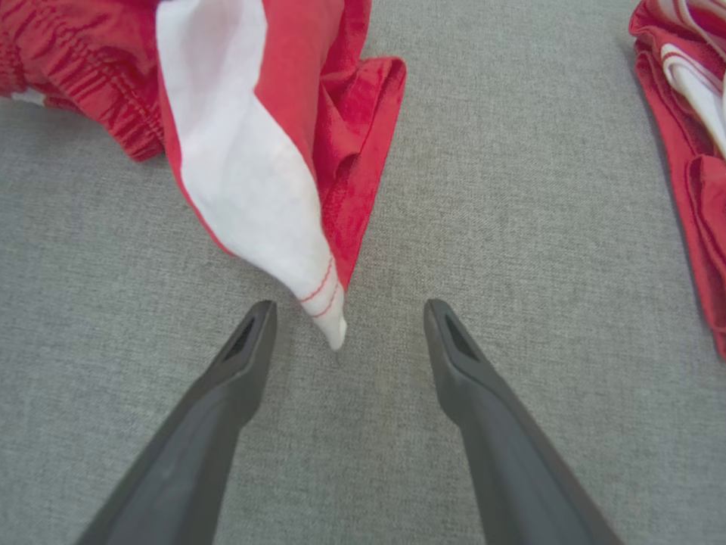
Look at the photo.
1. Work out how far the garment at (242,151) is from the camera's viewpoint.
8.7 centimeters.
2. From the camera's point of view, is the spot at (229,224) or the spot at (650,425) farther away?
The spot at (650,425).
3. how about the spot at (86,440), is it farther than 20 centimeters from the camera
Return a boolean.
False
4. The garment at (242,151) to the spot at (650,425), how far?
14.7 centimeters.
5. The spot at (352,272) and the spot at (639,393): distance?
10.3 centimeters.
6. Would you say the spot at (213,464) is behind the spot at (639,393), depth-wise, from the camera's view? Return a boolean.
False
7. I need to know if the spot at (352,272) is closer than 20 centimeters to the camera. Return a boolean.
True
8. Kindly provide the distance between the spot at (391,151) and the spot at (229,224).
8.4 centimeters.
